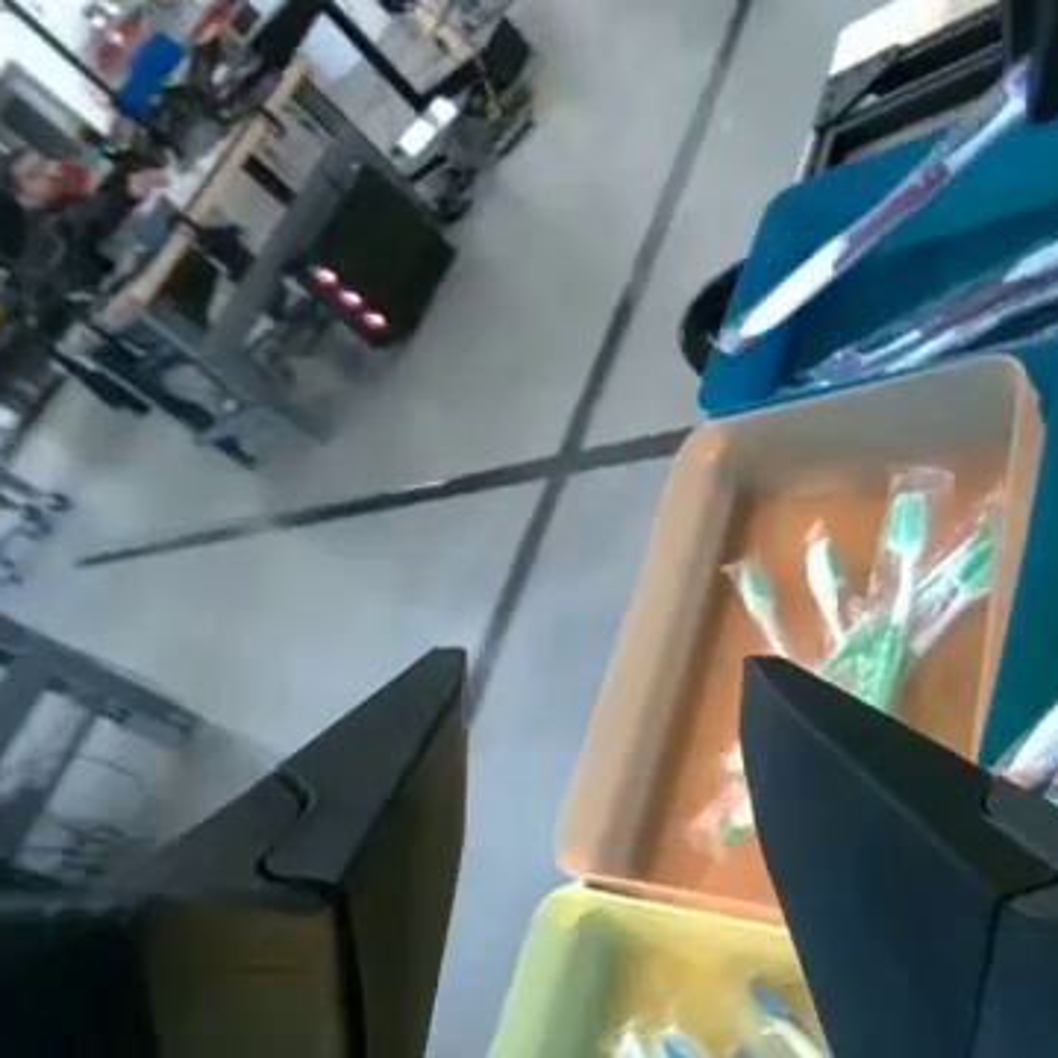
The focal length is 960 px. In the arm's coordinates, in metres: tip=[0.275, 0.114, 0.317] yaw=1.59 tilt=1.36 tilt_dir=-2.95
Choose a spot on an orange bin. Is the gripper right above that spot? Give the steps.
Orange bin: at (783, 468)
Going straight down, the gripper lands: below the image
Error right in the image ≈ -0.029 m
Error up in the image ≈ 0.380 m
Image right, in the arm's axes = (cos(yaw), sin(yaw)) = (cos(1.59), sin(1.59)) = (-0.019, 1.000)
Image up, in the arm's axes = (-sin(yaw), cos(yaw)) = (-1.000, -0.019)
Move = error right · image right + error up · image up = -0.029 · (-0.019, 1.000) + 0.380 · (-1.000, -0.019) = (-0.379, -0.036) m
Target = tip + move = (0.275, 0.114) + (-0.379, -0.036) = (-0.104, 0.078) m
Distance to move = √((-0.379)² + (-0.036)²) = 0.381 m
Lined up (within 0.02 m)? 0.381 ≥ 0.02, so no
